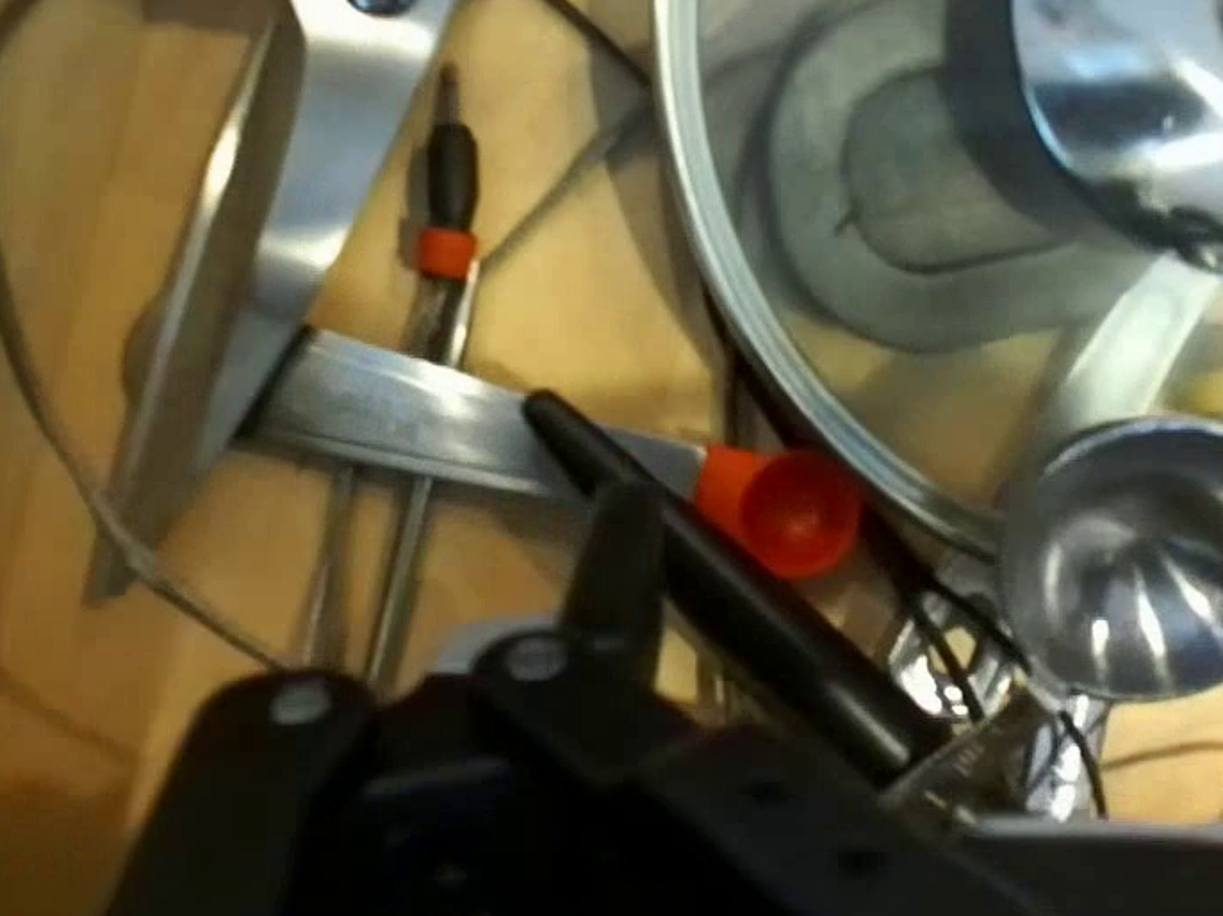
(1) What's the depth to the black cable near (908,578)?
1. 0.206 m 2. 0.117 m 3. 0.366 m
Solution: 1
